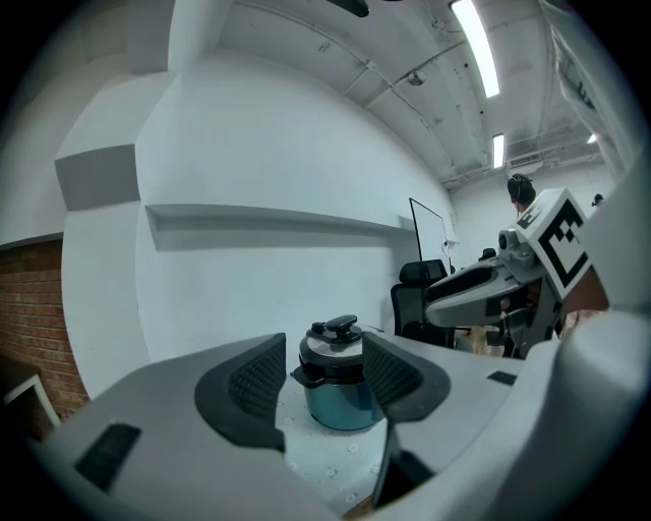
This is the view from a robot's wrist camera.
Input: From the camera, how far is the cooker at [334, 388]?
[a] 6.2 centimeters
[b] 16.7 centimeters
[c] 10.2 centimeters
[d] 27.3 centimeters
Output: d
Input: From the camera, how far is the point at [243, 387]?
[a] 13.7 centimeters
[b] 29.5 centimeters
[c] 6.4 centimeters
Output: c
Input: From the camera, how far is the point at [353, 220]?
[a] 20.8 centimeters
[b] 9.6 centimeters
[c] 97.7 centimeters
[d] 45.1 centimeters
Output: c
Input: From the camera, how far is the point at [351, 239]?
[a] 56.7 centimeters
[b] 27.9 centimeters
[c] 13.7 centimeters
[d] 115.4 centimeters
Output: d
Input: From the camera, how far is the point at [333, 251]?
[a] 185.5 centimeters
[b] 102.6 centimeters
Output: b
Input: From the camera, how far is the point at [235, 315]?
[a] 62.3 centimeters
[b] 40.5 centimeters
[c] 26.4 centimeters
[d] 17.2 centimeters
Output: a
